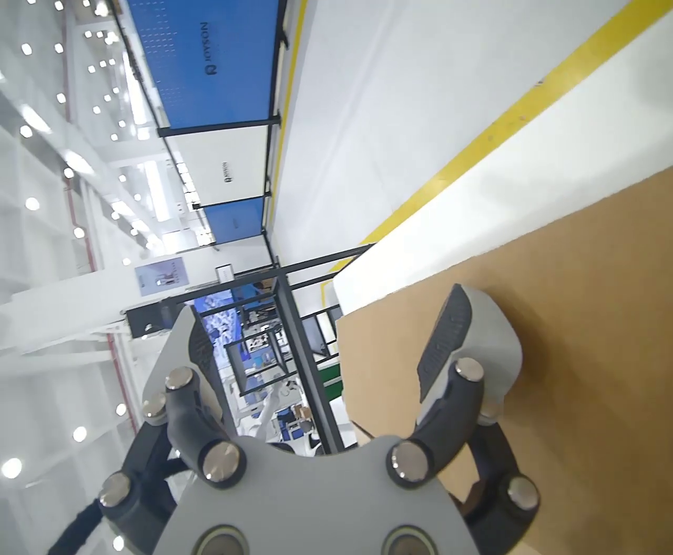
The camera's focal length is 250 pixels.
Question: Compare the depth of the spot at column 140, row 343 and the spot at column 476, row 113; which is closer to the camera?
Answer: the spot at column 476, row 113

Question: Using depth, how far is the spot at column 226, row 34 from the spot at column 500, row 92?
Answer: around 1.98 metres

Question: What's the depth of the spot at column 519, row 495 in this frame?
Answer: around 0.06 metres

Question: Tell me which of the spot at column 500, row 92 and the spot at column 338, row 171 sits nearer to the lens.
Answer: the spot at column 500, row 92

